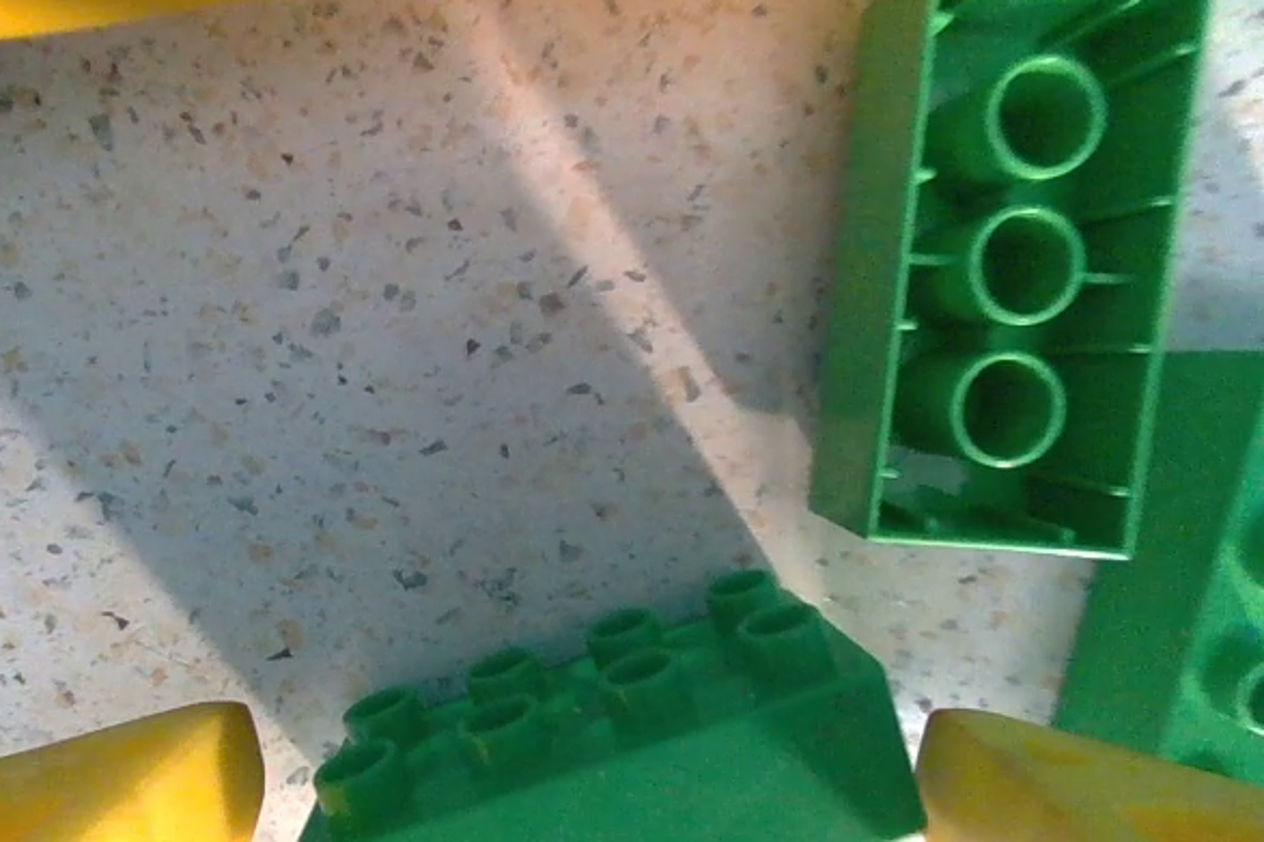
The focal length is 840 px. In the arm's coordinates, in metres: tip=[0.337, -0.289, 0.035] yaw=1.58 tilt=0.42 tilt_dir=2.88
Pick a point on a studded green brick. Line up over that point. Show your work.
Studded green brick: pixel (608, 791)
Going straight down, the gripper lands at: (586, 752)
Error right in the picture ~ 0.001 m
Error up in the picture ~ 0.000 m
Picture right, in the arm's axes = (cos(yaw), sin(yaw)) = (cos(1.58), sin(1.58)) = (-0.009, 1.000)
Picture up, in the arm's axes = (-sin(yaw), cos(yaw)) = (-1.000, -0.009)
Move = error right * picture right + error up * picture up = 0.001 * (-0.009, 1.000) + 0.000 * (-1.000, -0.009) = (0.000, 0.001) m
New position = tip + move = (0.337, -0.289) + (0.000, 0.001) = (0.337, -0.288) m
Distance to move = sqrt(0.000**2 + 0.001**2) = 0.001 m
Lined up already (within 0.02 m)? 0.001 < 0.02, so yes
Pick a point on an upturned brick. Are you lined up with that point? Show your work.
Upturned brick: pixel (1010, 253)
Going straight down, the gripper lands at: (586, 752)
Error right in the picture ~ 0.050 m
Error up in the picture ~ 0.056 m
Picture right, in the arm's axes = (cos(yaw), sin(yaw)) = (cos(1.58), sin(1.58)) = (-0.009, 1.000)
Picture up, in the arm's axes = (-sin(yaw), cos(yaw)) = (-1.000, -0.009)
Move = error right * picture right + error up * picture up = 0.050 * (-0.009, 1.000) + 0.056 * (-1.000, -0.009) = (-0.056, 0.049) m
New position = tip + move = (0.337, -0.289) + (-0.056, 0.049) = (0.281, -0.240) m
Distance to move = sqrt((-0.056)**2 + 0.049**2) = 0.074 m
Lined up (within 0.02 m)? 0.074 >= 0.02, so no
